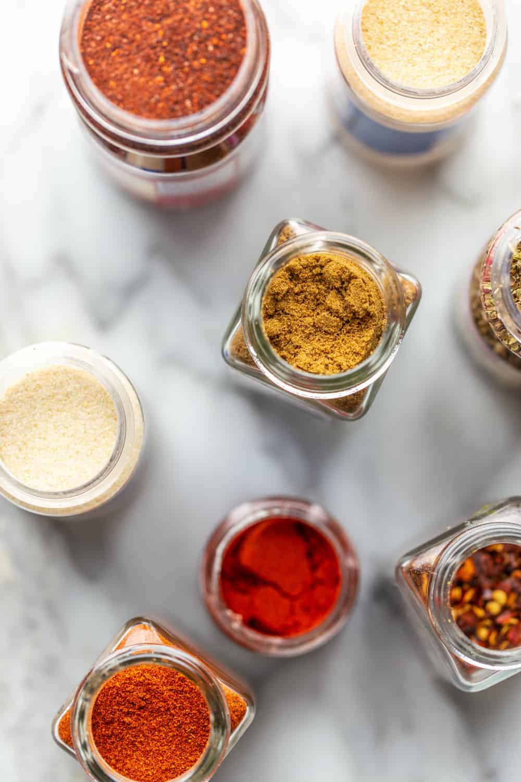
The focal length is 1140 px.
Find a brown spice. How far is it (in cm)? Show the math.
Location: (323, 314)
Endpoints: (272, 278), (373, 348)
Apparent span = √((373 − 272)² + (348 − 278)²) = 123 px
Real span ≈ 3.1 cm
Depth = focal length × real span ÷ apparent span = 1140 × 3.1 ÷ 123 = 28.7 cm
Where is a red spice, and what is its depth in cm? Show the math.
Location: (280, 577)
Endpoints: (223, 558), (338, 594)
Apparent span = √((338 − 223)² + (594 − 558)²) = 121 px
Real span ≈ 3.5 cm
Depth = focal length × real span ÷ apparent span = 1140 × 3.5 ÷ 121 = 33.0 cm
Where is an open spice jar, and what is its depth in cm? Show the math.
Location: (321, 320)
Endpoints: (304, 407), (338, 234)
Apparent span = √((338 − 304)² + (407 − 234)²) = 176 px
Real span ≈ 4.5 cm
Depth = focal length × real span ÷ apparent span = 1140 × 4.5 ÷ 176 = 29.1 cm
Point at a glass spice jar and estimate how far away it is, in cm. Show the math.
Location: (305, 383)
Endpoints: (301, 406), (339, 233)
Apparent span = √((339 − 301)² + (406 − 233)²) = 177 px
Real span ≈ 4.5 cm
Depth = focal length × real span ÷ apparent span = 1140 × 4.5 ÷ 177 = 29.0 cm
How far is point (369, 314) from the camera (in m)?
0.289
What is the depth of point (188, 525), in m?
0.338
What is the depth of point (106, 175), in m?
0.334
